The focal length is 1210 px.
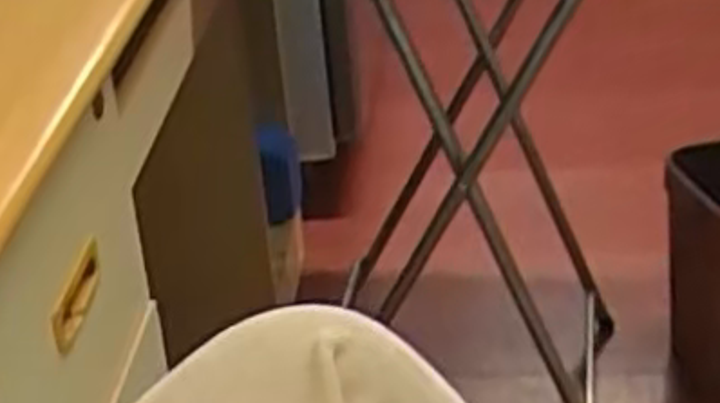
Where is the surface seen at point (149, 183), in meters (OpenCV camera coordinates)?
(-0.329, -0.028, 1.886)

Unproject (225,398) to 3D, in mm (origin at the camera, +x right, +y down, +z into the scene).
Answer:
(-41, 61, 372)

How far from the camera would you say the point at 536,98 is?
7.229ft

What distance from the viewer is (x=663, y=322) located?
5.618 feet

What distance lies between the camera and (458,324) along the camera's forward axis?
180.0 cm

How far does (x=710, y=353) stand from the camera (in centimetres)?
155.5

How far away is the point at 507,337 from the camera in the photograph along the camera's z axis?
1812 millimetres

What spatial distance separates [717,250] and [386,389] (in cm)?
124.2

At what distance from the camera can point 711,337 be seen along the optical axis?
154.3 cm

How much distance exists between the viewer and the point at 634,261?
6.420 ft

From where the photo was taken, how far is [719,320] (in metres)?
1.53

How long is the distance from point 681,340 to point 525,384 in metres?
0.24

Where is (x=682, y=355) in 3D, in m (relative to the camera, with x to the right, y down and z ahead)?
(0.423, 0.201, 1.593)

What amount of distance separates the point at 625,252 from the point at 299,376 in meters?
1.67

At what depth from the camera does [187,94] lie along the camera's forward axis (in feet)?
5.53
